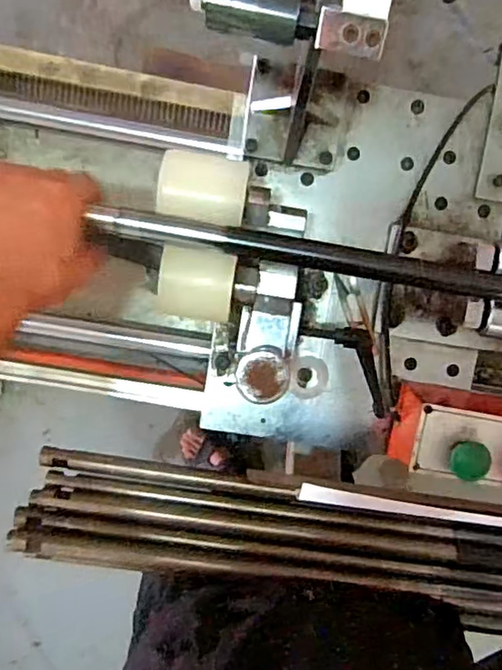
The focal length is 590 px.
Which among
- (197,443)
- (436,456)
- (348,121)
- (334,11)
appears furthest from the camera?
(197,443)

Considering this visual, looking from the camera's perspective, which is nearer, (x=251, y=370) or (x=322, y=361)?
(x=251, y=370)

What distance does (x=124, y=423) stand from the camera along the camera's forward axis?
149.8 cm

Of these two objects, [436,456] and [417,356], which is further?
[417,356]

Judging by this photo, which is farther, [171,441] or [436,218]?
[171,441]

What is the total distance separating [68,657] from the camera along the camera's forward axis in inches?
62.90

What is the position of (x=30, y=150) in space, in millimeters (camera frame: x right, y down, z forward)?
(-268, -223, 746)

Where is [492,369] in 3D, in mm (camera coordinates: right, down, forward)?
(318, 45, 760)

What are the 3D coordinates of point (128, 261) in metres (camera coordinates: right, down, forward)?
(-0.150, -0.090, 0.744)

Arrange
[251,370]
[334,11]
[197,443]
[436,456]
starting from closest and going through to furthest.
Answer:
[334,11] → [251,370] → [436,456] → [197,443]

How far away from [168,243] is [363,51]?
0.207m

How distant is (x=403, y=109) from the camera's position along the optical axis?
65.0 cm

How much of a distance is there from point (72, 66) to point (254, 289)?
40.9 cm

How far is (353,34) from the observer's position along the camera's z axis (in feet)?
1.287

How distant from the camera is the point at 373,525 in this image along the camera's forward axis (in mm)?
656

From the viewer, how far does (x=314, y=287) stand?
0.647 m

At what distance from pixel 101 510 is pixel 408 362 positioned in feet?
1.250

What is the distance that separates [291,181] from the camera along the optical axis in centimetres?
65.1

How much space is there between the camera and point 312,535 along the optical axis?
652 mm

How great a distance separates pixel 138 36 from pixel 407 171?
1023mm

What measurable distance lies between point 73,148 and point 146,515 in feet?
1.487

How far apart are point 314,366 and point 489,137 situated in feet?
1.043

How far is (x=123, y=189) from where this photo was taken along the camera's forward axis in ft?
2.534
